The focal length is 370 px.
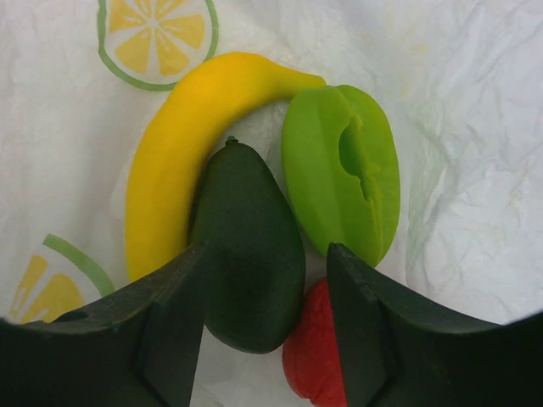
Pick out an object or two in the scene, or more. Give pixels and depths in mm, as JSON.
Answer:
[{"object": "red fruit", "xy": [310, 360], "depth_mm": 156}, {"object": "yellow banana", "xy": [173, 153], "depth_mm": 151}, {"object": "dark green avocado-like fruit", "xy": [245, 246], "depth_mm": 151}]

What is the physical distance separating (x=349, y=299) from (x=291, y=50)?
15.0 centimetres

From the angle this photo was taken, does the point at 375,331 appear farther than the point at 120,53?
No

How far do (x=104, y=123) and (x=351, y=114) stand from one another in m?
0.131

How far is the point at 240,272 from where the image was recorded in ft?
0.493

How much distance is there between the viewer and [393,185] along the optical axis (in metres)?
0.158

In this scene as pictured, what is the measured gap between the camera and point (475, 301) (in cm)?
23.3

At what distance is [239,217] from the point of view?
0.500 ft

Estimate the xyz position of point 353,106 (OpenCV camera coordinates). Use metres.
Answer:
(0.033, -0.040, 0.149)

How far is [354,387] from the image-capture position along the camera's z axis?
101 mm

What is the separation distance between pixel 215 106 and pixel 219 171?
2.7cm

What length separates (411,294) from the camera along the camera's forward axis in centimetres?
9.1

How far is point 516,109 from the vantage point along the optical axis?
0.734 feet

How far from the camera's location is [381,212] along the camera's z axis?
0.502 ft

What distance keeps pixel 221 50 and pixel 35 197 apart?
5.01 inches

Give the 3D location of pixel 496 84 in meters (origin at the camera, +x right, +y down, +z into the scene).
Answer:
(0.137, -0.073, 0.221)

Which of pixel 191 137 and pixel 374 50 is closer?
pixel 191 137

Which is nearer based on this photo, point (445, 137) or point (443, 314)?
point (443, 314)
